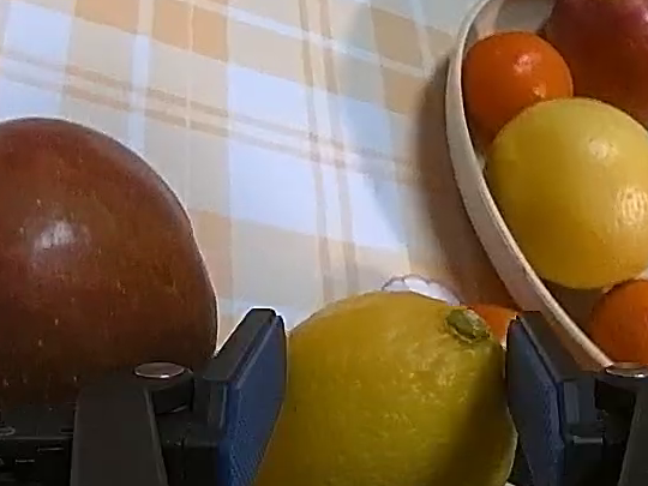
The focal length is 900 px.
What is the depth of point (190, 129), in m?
0.24
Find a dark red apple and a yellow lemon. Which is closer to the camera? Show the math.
Dark red apple: at (52, 263), depth ~ 13.3 cm
Yellow lemon: at (579, 181), depth ~ 24.4 cm
Comparison: 13.3 < 24.4
Closer: dark red apple
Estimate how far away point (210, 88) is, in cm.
25.6
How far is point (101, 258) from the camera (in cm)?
13.9
